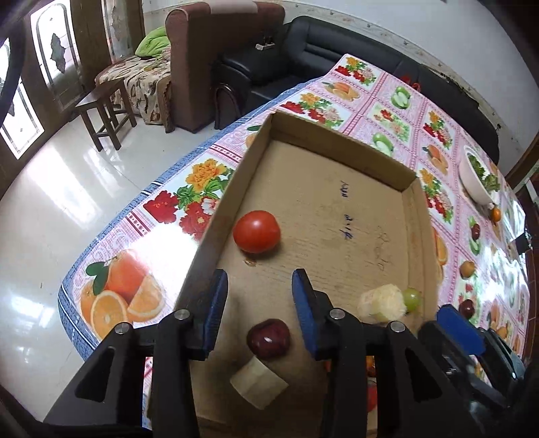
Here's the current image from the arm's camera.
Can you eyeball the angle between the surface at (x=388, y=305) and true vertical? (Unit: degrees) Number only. 86
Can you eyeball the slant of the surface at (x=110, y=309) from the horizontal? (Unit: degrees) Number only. 2
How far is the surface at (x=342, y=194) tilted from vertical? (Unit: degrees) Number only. 88
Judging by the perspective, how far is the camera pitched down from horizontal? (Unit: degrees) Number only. 60
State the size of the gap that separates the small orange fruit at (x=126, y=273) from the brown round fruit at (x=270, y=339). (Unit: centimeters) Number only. 9.5
